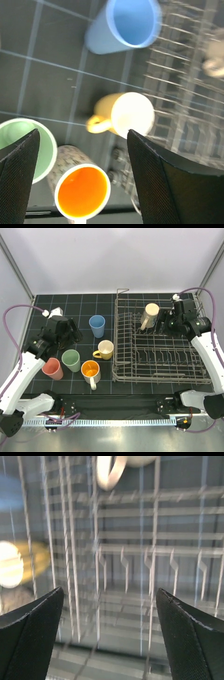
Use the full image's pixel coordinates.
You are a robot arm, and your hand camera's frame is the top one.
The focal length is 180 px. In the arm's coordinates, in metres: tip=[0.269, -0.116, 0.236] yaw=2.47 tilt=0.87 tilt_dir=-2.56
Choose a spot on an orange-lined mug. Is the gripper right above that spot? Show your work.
Orange-lined mug: pixel (82, 191)
Going straight down, the gripper lands at: (44, 115)
Gap right in the image ~ 0.060 m
Gap up in the image ~ -0.138 m
Image right, in the arm's axes = (cos(yaw), sin(yaw)) = (cos(2.47), sin(2.47)) = (-0.783, 0.622)
Image up, in the arm's axes = (-sin(yaw), cos(yaw)) = (-0.622, -0.783)
Move = gap right * image right + gap up * image up = 0.060 * (-0.783, 0.622) + (-0.138) * (-0.622, -0.783) = (0.039, 0.145) m
Target = tip + move = (0.269, -0.116) + (0.039, 0.145) = (0.308, 0.029) m
Distance to move = sqrt(0.039**2 + 0.145**2) = 0.150 m
Lined up (within 0.02 m)? 0.150 >= 0.02, so no
